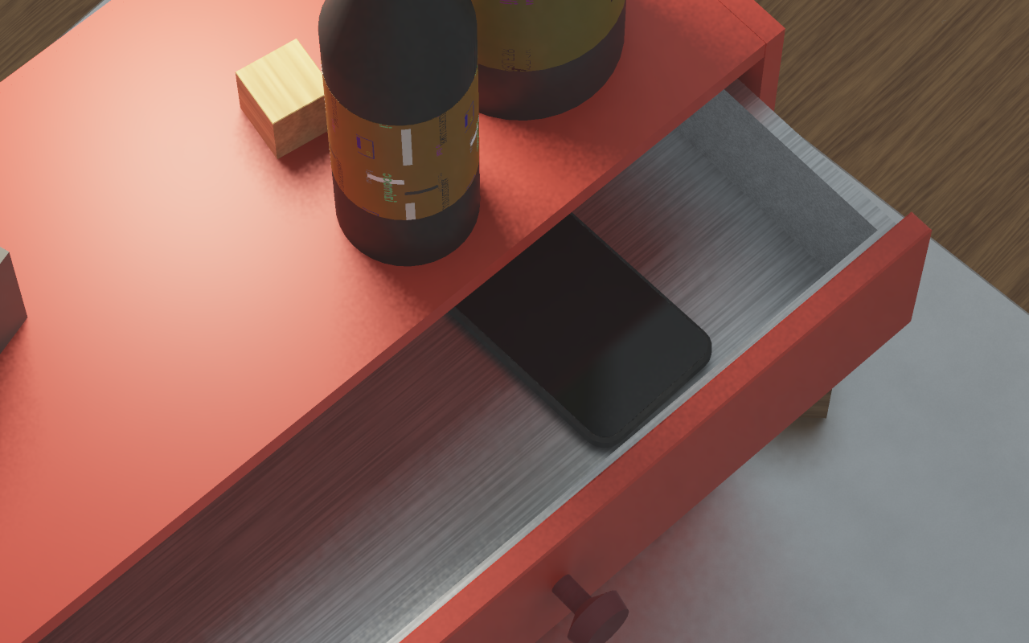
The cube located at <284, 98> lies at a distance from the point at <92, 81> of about 0.09 m.
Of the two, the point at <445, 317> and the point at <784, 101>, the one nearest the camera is the point at <445, 317>.
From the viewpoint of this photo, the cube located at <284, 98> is 1.40 m away.
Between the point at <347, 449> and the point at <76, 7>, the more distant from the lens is the point at <76, 7>.
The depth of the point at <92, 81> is 1.44 m.
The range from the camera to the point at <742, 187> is 1.52 m.
